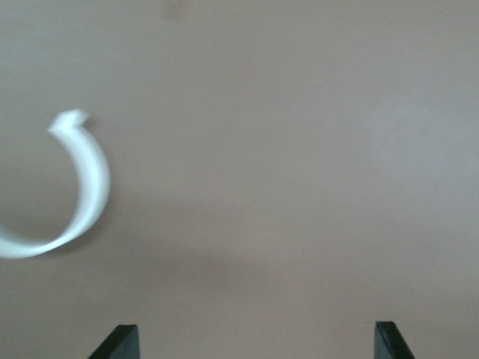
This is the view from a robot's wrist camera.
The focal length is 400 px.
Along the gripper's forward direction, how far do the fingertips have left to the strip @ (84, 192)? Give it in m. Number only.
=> 0.306
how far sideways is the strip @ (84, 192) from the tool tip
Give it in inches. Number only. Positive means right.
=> -8.8
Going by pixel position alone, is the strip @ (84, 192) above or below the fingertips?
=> above
